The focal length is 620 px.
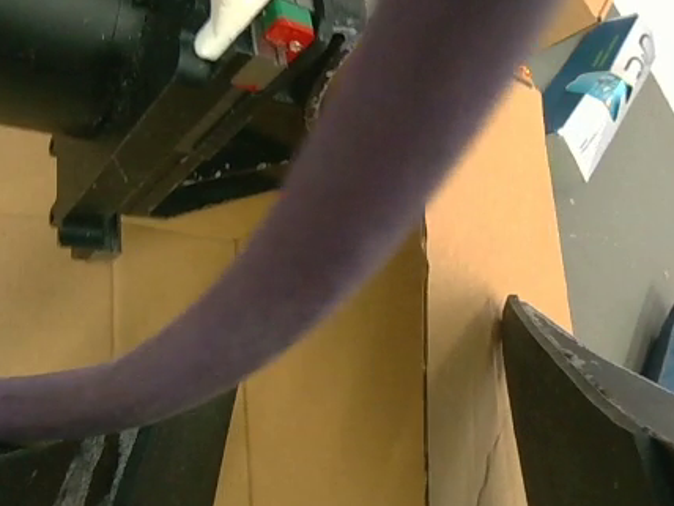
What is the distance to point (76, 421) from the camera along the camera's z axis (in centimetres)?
6.9

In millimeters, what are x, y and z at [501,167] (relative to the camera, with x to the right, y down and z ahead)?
(43, -22, 156)

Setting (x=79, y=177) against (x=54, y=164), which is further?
(x=54, y=164)

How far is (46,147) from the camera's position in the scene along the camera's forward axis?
0.266 metres

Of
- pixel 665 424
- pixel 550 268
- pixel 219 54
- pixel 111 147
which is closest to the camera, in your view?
pixel 665 424

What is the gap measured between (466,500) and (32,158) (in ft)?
0.729

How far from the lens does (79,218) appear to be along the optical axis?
0.152 meters

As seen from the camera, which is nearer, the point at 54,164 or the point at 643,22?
the point at 54,164

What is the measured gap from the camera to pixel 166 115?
0.385ft

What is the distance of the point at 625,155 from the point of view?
55.2 centimetres

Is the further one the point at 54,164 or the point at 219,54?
the point at 54,164

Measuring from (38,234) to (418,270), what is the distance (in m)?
0.187

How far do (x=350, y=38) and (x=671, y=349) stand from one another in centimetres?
49.2

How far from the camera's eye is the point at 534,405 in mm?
117

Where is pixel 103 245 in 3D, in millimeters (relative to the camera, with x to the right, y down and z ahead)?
(-58, -2, 158)

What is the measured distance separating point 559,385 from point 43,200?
0.755 feet

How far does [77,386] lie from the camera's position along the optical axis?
6.8 cm

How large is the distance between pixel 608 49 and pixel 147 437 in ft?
1.708

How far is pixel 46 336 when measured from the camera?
25.7 centimetres

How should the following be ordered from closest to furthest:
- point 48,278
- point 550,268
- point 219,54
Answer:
1. point 219,54
2. point 550,268
3. point 48,278

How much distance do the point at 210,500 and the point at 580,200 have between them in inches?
17.54

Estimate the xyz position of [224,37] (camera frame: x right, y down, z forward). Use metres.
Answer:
(-0.019, -0.036, 0.103)

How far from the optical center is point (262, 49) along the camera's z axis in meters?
0.105
